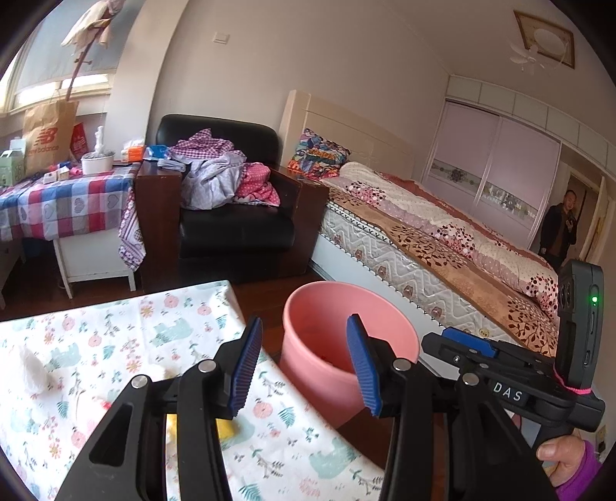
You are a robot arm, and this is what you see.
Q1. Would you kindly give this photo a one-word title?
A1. Bedroom

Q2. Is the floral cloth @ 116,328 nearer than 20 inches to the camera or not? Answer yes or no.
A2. Yes

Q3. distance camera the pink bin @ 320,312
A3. Approx. 18.0 inches

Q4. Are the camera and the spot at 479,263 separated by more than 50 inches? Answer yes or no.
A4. No

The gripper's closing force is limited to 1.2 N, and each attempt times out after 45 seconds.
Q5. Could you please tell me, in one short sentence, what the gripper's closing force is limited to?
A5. The gripper's closing force is limited to 1.2 N.

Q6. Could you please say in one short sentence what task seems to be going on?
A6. Someone seems to be using a hand-held gripper to pick up items from the table, perhaps to drop them in a container.

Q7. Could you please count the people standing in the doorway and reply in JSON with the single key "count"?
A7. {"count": 1}

